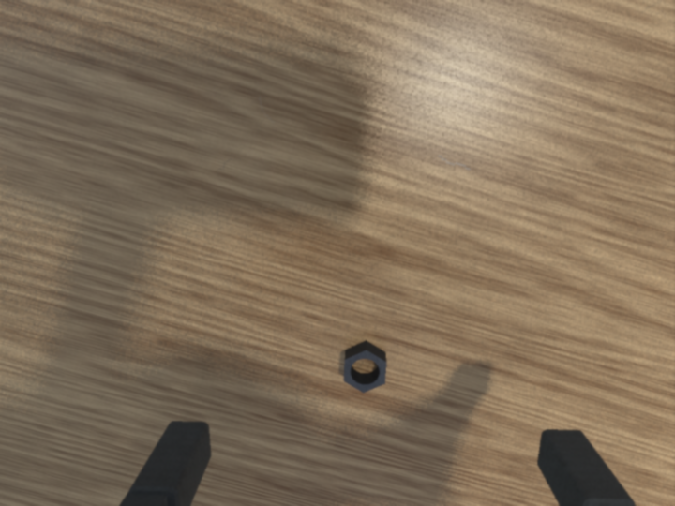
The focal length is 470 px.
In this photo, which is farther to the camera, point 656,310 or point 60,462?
point 60,462

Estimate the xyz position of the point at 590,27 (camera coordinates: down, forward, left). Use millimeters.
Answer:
(-57, 119, -64)

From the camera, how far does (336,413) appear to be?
15.6 centimetres

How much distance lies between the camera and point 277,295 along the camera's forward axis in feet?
0.475

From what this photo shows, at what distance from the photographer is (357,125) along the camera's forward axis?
0.129 metres

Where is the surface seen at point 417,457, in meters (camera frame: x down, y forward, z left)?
(0.070, 0.159, -0.027)

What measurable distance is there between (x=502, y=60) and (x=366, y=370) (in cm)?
9.8

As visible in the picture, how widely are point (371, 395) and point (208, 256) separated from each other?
69mm

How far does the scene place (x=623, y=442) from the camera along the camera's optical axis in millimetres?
154

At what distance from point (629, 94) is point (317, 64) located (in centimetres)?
8.3

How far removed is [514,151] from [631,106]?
0.103 feet

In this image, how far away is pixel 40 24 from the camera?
0.411ft

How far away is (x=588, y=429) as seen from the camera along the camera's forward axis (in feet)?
0.502

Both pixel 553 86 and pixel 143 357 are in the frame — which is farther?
pixel 143 357

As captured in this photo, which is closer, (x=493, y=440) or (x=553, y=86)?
(x=553, y=86)

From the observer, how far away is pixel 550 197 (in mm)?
132

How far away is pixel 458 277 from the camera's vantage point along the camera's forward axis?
0.140m

